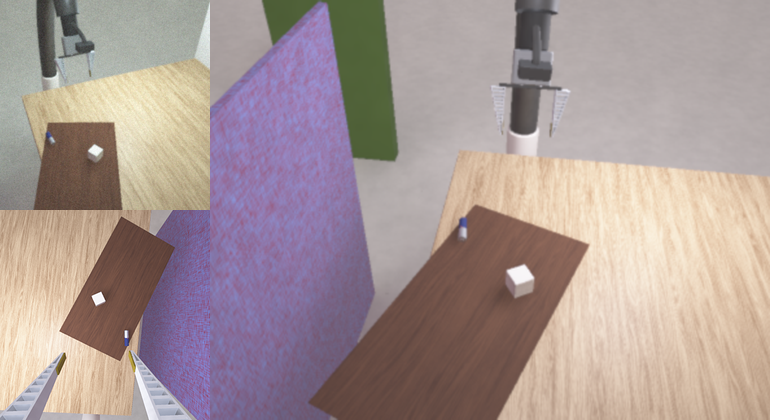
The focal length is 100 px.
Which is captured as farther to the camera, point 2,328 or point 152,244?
point 152,244

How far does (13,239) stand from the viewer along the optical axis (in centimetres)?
41.1

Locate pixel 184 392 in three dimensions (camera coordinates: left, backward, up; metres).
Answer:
(-0.426, -0.518, -0.414)

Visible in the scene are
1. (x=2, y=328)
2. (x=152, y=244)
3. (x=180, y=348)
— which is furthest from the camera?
(x=180, y=348)

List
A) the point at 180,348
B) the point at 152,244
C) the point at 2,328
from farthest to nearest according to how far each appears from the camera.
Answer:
the point at 180,348, the point at 152,244, the point at 2,328

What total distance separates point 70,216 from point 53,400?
2.577 feet

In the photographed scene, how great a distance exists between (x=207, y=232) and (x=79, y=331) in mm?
808

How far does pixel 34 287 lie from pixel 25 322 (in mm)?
151

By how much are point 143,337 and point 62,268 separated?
0.966m

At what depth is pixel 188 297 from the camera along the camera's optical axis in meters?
0.559

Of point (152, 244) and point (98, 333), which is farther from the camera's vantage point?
point (152, 244)

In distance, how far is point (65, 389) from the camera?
1.327 ft

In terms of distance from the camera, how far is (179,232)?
68.1 centimetres

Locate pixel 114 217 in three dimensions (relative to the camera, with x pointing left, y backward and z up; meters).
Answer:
(-0.043, -0.443, 0.448)

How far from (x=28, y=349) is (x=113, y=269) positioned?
1.612 ft

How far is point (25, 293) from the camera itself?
0.407 metres

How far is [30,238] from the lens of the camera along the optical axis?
0.416m

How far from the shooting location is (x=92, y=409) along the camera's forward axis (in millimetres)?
409

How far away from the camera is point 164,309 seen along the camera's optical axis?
753 millimetres

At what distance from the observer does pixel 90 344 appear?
41.7cm

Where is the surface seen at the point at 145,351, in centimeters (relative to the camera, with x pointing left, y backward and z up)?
(-40.6, -96.5, -35.7)

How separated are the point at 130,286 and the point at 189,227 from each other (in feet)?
2.019

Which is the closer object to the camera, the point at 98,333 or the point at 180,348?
the point at 98,333
